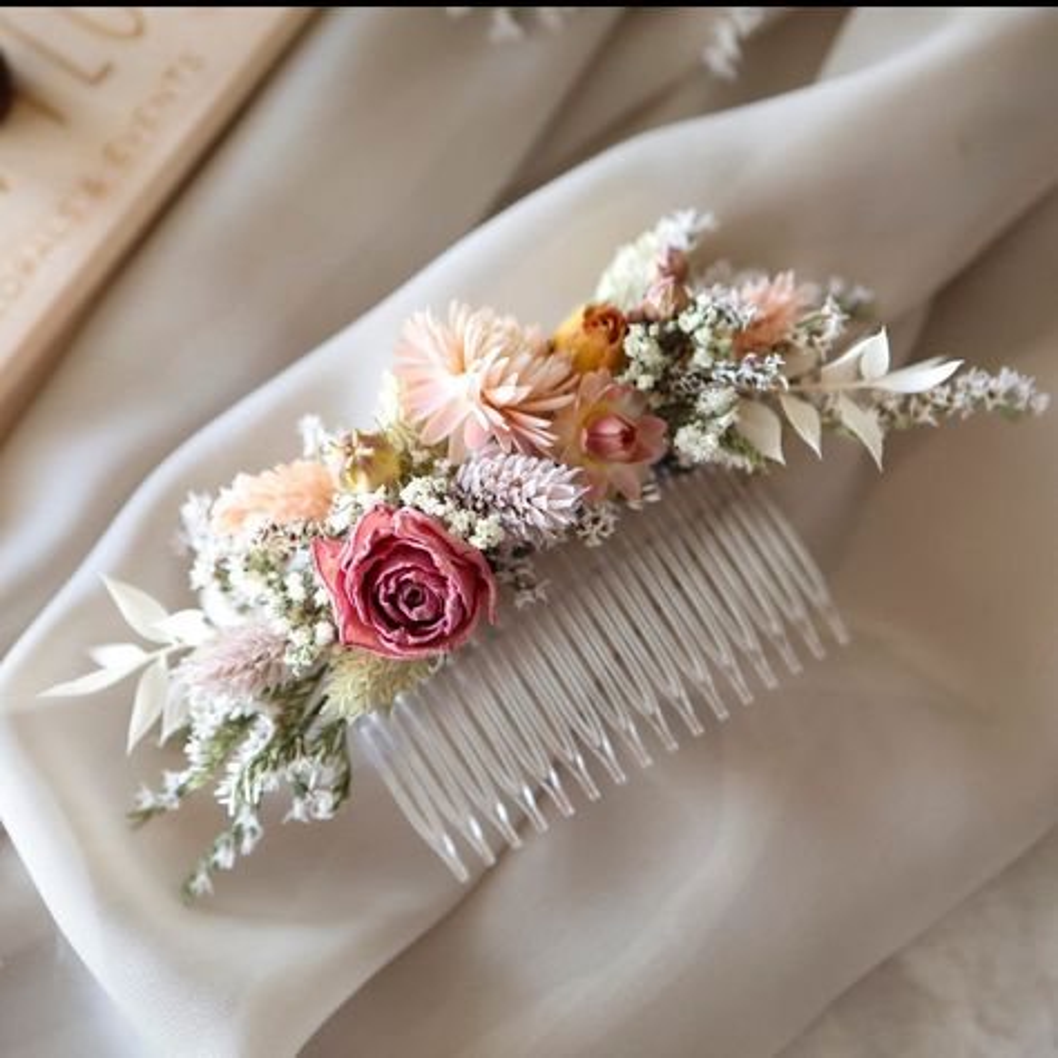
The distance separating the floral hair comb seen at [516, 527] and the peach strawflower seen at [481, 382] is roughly 2.4 cm.
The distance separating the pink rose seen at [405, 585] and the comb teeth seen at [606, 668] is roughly 4.9 cm.
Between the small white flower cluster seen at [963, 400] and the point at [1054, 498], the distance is 5.1 cm.
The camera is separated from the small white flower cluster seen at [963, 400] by 33.7 cm.
